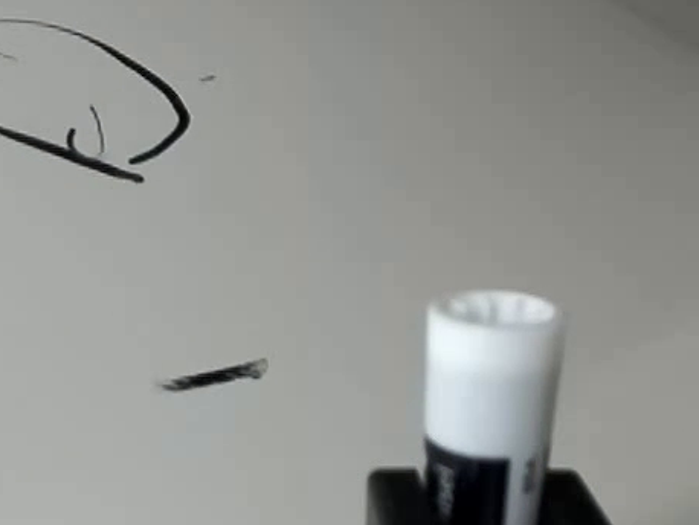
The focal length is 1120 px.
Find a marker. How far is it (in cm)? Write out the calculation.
Location: (493, 327)
Edge pixels: (424, 479), (541, 488)
Span in the image = sqrt((541 - 424)^2 + (488 - 479)^2) = 117 px
Physical span ≈ 1.6 cm
Distance from the camera = focal length * physical span / span in the image = 1120 * 1.6 / 117 = 15.3 cm
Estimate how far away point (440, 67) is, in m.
0.45
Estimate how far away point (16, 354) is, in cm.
28.9
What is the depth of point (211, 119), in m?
0.39
